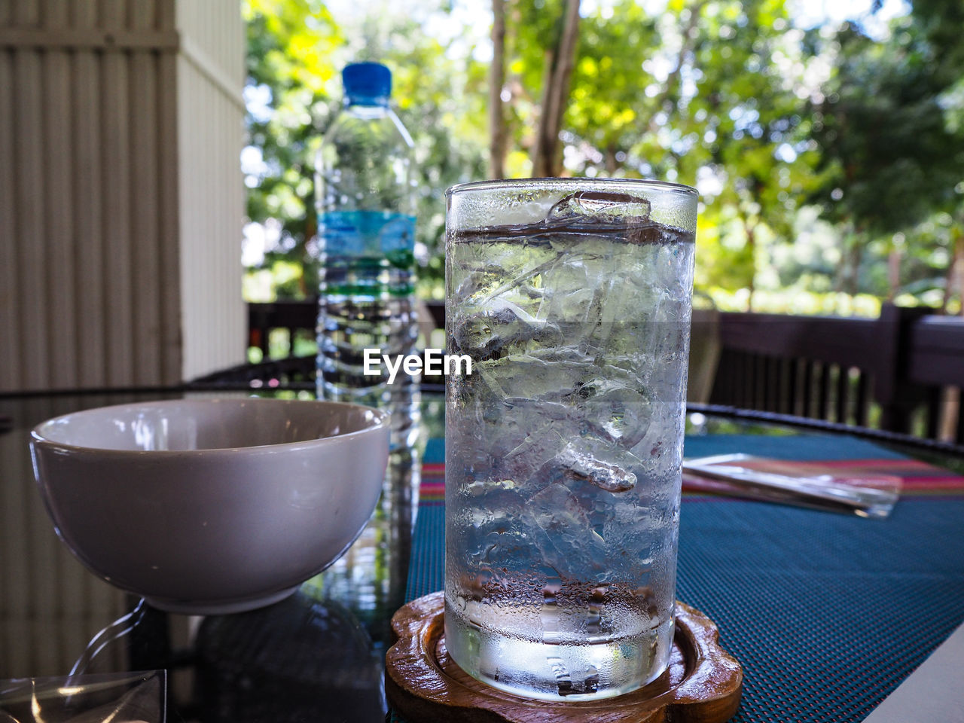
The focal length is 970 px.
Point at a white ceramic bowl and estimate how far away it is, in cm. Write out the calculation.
Location: (210, 494)
Endpoints: (45, 499), (381, 488)
Size in pixels = √((381 - 45)² + (499 - 488)²) = 336 px
Real size ≈ 10.8 cm
Depth = focal length · real size / size in pixels = 970 · 10.8 / 336 = 31.2 cm
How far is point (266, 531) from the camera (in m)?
0.309
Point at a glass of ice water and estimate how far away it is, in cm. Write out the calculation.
Location: (565, 429)
Endpoints: (557, 699), (572, 178)
Size in pixels = √((572 - 557)² + (699 - 178)²) = 521 px
Real size ≈ 15.0 cm
Depth = focal length · real size / size in pixels = 970 · 15.0 / 521 = 27.9 cm
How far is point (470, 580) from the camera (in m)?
0.284
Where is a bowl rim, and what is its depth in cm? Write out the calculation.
Location: (212, 451)
Endpoints: (30, 437), (388, 419)
Size in pixels = √((388 - 30)² + (437 - 419)²) = 358 px
Real size ≈ 11.7 cm
Depth = focal length · real size / size in pixels = 970 · 11.7 / 358 = 31.7 cm
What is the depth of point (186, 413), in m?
0.400
